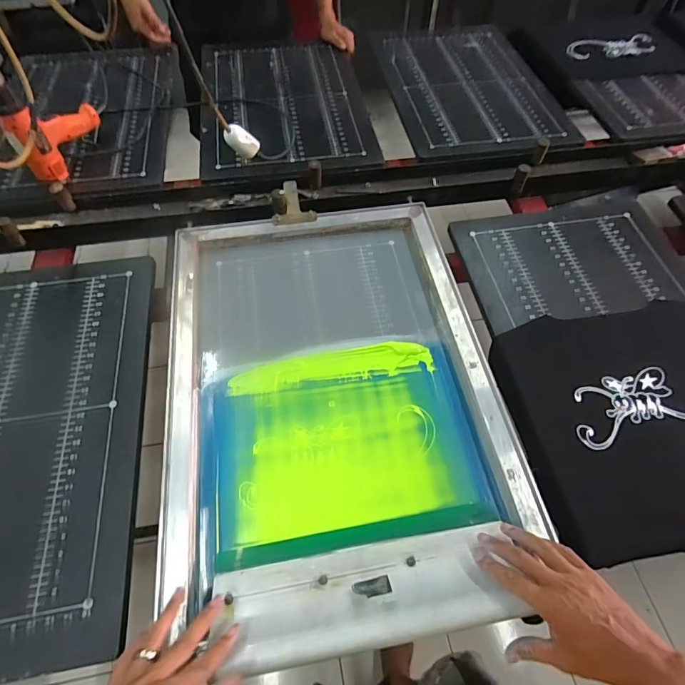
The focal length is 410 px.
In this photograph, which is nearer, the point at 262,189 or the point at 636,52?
the point at 262,189

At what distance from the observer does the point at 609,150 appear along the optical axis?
85.5 cm

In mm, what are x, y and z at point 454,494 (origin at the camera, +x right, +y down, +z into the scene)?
(145, 197, 537)

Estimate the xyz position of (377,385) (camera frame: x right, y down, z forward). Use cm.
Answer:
(5.3, 6.5, 61.8)

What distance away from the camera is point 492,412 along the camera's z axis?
0.570m

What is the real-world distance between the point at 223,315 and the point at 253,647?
464 millimetres

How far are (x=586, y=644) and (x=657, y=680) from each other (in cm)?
5.2

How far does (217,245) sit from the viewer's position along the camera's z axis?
2.442ft

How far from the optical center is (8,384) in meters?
0.622

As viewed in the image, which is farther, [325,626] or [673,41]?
[673,41]

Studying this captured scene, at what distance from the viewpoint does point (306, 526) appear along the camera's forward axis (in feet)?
1.726

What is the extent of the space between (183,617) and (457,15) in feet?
7.191

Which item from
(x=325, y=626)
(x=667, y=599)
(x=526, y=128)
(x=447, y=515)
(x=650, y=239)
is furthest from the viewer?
(x=667, y=599)

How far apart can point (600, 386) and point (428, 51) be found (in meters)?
0.988

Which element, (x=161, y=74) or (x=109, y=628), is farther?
(x=161, y=74)

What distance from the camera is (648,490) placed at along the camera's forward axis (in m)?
0.590

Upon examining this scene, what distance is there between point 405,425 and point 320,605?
246 mm

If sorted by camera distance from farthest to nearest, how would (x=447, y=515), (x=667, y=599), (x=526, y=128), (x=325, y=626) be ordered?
1. (x=667, y=599)
2. (x=526, y=128)
3. (x=447, y=515)
4. (x=325, y=626)

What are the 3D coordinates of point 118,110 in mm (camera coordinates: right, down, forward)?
(-517, -534, 953)

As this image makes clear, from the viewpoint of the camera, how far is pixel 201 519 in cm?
52.4

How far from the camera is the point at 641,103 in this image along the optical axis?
3.235 ft

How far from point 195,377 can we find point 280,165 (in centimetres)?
48.2

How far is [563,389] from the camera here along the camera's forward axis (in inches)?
24.61
